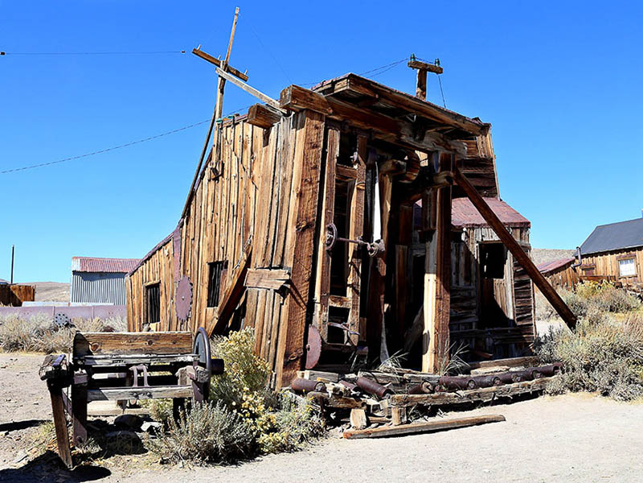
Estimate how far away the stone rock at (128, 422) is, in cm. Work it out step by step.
Endpoints: (113, 420), (142, 424)
Actual size ≈ 34.4 cm
Size in the image = √((142 - 113)² + (424 - 420)²) = 29 px
Focal length ≈ 570 px
Distance from the camera = focal length × actual size / size in the image = 570 × 34.4 / 29 = 676.1 cm
